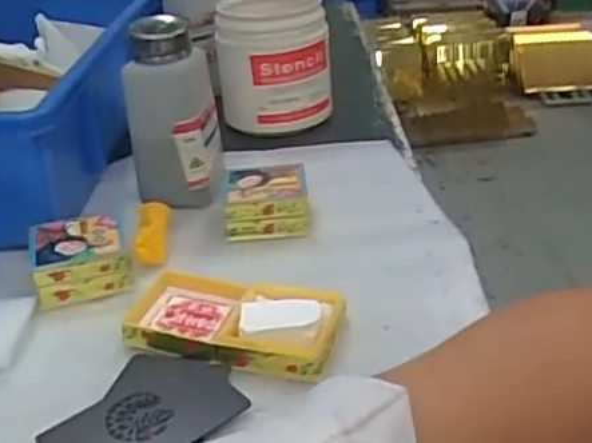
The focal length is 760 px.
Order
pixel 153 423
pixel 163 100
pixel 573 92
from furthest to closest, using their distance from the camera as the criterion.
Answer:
pixel 573 92 → pixel 163 100 → pixel 153 423

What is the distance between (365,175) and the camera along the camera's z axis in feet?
1.865

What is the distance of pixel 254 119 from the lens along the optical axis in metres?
0.637

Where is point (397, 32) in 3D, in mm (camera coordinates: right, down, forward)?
(342, -636, 2567)

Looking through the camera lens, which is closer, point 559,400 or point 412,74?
point 559,400

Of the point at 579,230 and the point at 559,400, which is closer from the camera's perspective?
the point at 559,400

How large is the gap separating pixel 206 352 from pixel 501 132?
6.632 feet

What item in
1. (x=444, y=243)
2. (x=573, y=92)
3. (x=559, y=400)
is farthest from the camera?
(x=573, y=92)

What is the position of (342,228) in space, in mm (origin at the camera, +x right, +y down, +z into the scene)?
(31, 5, 502)

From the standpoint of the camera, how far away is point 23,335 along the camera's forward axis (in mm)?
415

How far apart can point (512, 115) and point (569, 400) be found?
2.110 meters

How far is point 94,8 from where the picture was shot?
732mm

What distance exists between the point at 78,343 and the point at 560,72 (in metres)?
2.292

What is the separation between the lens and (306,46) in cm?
60.9

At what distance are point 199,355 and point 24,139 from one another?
17.4 cm

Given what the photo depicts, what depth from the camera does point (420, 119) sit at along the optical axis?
93.77 inches

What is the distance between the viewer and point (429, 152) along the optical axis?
225.0 centimetres

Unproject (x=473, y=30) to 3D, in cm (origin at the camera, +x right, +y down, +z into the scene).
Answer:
(59.9, -64.6, 256.9)

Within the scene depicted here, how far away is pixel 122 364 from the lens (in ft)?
1.297

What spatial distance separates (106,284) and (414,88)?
2136mm

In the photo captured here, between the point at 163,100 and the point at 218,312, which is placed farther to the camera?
the point at 163,100

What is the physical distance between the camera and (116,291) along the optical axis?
1.469 ft

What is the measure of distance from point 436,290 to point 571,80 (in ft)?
7.208
